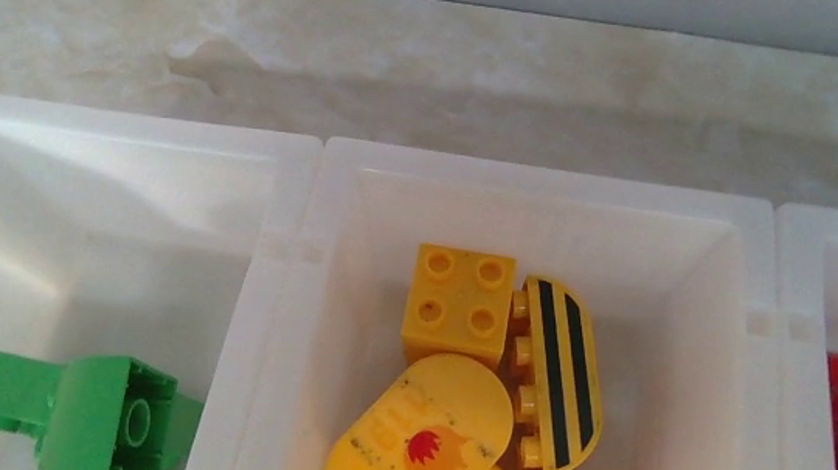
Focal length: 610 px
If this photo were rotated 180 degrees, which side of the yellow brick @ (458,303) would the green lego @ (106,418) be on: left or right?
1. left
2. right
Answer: 2
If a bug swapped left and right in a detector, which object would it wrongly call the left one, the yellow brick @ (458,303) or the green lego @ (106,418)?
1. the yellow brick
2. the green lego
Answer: 1
